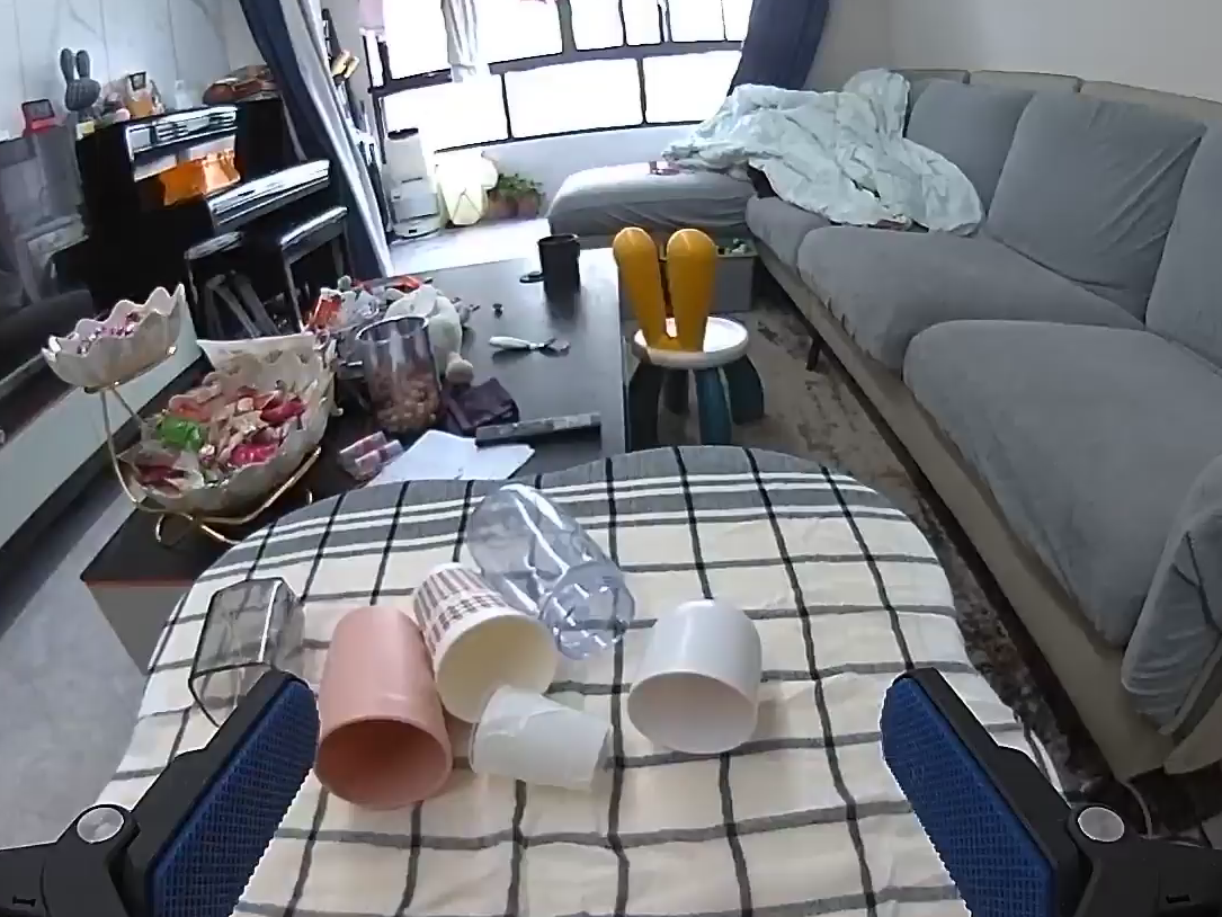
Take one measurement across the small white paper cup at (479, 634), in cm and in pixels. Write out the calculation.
Actual size ≈ 5.6 cm
Edges: (432, 655), (525, 614)
Size in pixels = √((525 − 432)² + (655 − 614)²) = 102 px
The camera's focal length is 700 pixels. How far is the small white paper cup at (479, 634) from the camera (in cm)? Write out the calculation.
Distance = focal length × actual size ÷ size in pixels = 700 × 5.6 ÷ 102 = 38.4 cm
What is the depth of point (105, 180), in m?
1.826
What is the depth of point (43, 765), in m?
0.897
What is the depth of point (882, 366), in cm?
127.8
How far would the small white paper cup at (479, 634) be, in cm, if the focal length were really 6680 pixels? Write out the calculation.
Distance = focal length × actual size ÷ size in pixels = 6680 × 5.6 ÷ 102 = 366.7 cm
